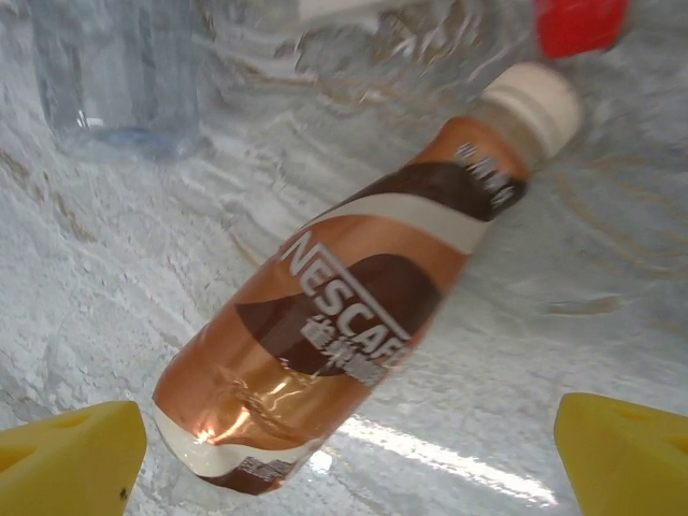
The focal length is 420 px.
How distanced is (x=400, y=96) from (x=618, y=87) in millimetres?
79

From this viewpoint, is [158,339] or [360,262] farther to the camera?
[158,339]

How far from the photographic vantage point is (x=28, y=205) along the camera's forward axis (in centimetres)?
21.6

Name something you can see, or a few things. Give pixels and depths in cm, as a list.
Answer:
- brown coffee bottle (323, 333): 11.7 cm

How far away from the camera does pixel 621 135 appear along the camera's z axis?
0.492ft

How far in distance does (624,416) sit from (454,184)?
7.3 cm

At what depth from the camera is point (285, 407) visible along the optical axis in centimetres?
11.9

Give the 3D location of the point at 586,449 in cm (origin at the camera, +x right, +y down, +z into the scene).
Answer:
(4.8, 3.8, 8.2)

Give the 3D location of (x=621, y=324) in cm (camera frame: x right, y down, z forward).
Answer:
(10.0, 2.4, 15.0)

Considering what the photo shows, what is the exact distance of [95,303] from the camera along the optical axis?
8.10 inches

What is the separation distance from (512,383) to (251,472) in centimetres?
9.9

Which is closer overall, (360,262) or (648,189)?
(360,262)

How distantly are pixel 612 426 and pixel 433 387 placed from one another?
0.313ft

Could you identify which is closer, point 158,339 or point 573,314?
point 573,314

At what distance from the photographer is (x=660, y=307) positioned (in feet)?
0.483

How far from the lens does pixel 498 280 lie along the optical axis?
16.0cm

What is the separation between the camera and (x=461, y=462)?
16.4 cm

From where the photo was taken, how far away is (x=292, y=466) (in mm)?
132
